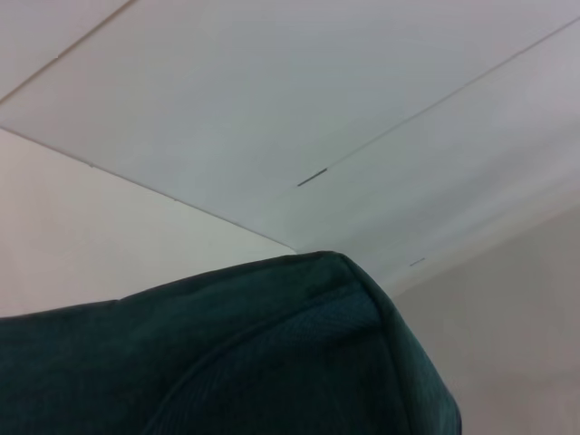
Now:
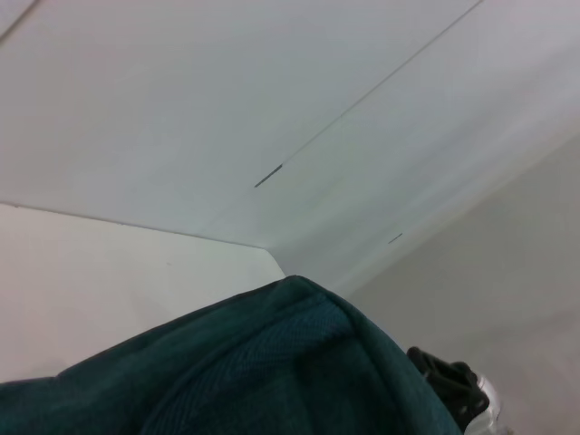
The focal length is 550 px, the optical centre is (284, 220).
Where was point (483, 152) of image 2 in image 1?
[515, 189]
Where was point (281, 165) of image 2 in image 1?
[325, 168]
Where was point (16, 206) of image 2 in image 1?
[91, 166]
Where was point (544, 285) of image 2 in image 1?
[556, 330]
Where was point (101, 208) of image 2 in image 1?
[160, 182]
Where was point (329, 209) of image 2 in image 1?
[360, 220]
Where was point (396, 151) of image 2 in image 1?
[433, 174]
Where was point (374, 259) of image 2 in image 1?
[392, 280]
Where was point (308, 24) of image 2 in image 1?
[377, 39]
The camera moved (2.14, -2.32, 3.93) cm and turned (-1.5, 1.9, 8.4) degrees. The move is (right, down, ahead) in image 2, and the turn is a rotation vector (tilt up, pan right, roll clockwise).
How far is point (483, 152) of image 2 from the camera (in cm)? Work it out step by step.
Match in image 1: (515, 189)
Lens distortion: small
Without the rotation = (515, 189) rotated by (1.5, -1.9, -8.4) degrees = (487, 143)
Disparity in y = 143 - 152 = -9 px, too small to triangulate
Estimated depth ≈ 112.1 cm
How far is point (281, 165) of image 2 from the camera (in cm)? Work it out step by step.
Match in image 1: (325, 168)
Lens distortion: small
Without the rotation = (325, 168) rotated by (1.5, -1.9, -8.4) degrees = (298, 149)
Disparity in x = 298 - 281 = 17 px
Pixels from centre = 298 - 284 = 14 px
Depth = (focal length × move right - pixels from centre × move ahead) / disparity = (550 × 2.14 - 14 × 3.93) / 17 = (1177 - 55.02) / 17 = 1121.98 / 17 = 66.0 cm
